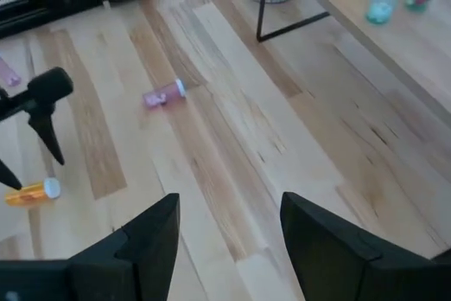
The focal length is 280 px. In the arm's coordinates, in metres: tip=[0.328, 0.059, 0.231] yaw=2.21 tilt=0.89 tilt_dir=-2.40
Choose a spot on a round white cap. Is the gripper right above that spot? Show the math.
Round white cap: at (52, 187)
Where the gripper would land: (242, 279)
Offset right in the image ≈ -0.247 m
Offset up in the image ≈ 0.114 m
Image right, in the arm's axes = (cos(yaw), sin(yaw)) = (cos(2.21), sin(2.21)) = (-0.597, 0.803)
Image up, in the arm's axes = (-sin(yaw), cos(yaw)) = (-0.803, -0.597)
Move = offset right × image right + offset up × image up = -0.247 × (-0.597, 0.803) + 0.114 × (-0.803, -0.597) = (0.056, -0.266) m
New position = tip + move = (0.328, 0.059) + (0.056, -0.266) = (0.384, -0.207) m
Length of the move = √(0.056² + (-0.266)²) = 0.272 m
Lined up (within 0.02 m)? 0.272 ≥ 0.02, so no
